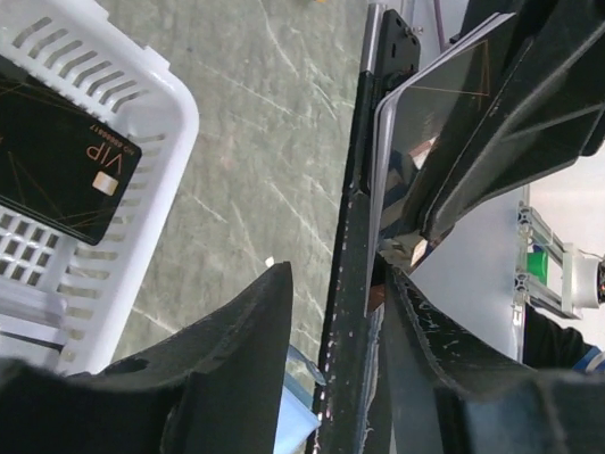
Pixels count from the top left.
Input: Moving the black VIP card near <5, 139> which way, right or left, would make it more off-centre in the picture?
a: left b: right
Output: a
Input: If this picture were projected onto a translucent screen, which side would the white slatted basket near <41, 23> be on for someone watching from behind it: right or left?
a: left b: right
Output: b
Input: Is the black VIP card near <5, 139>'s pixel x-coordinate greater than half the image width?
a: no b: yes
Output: a
